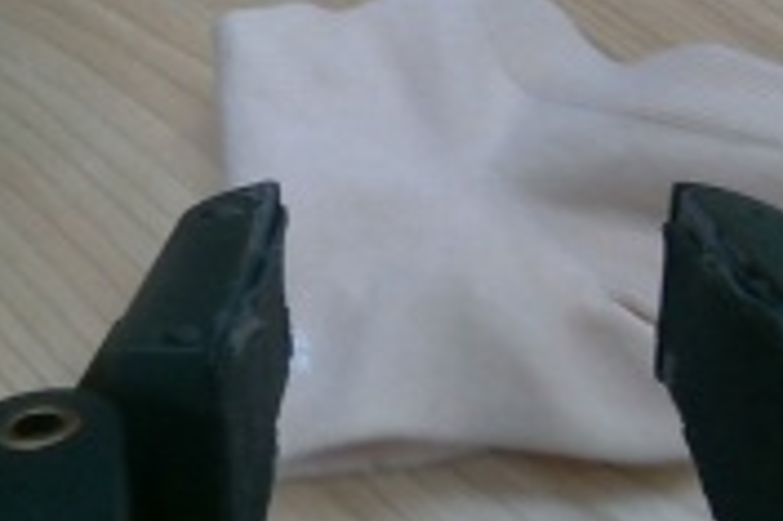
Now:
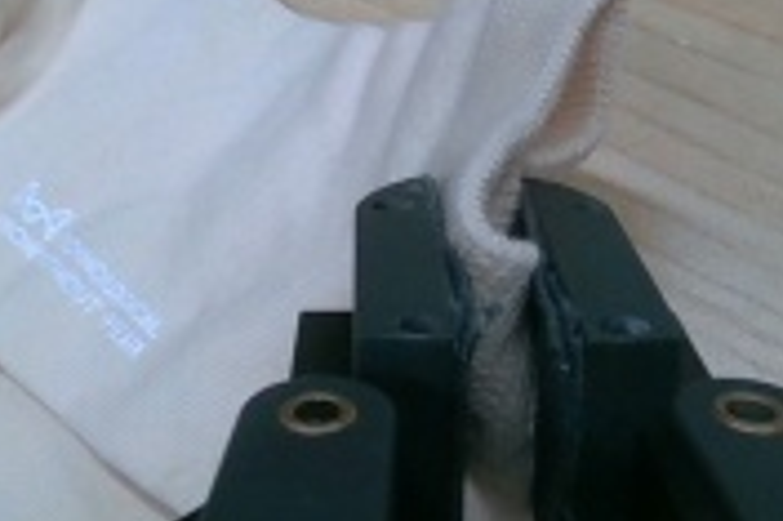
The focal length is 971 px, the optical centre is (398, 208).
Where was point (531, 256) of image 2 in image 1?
on the gripper
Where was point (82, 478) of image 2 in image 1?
out of view
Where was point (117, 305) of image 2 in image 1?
out of view
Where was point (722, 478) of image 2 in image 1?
on the gripper
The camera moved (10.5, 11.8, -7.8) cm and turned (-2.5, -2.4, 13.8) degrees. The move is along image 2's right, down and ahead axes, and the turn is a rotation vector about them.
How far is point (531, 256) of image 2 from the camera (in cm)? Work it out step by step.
Match in image 1: it moves with the camera, so can't triangulate
Depth ≈ 9.1 cm
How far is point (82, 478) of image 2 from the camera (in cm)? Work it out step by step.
Match in image 1: out of view, so can't triangulate
Depth ≈ 13.8 cm
